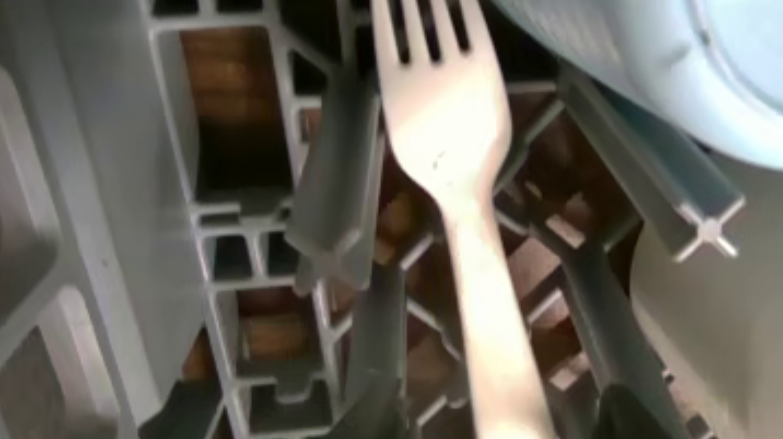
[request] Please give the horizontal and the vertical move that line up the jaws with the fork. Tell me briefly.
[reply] Move 0.010 meters left and 0.024 meters up to align with the fork.
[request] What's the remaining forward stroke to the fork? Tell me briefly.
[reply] 0.064 meters.
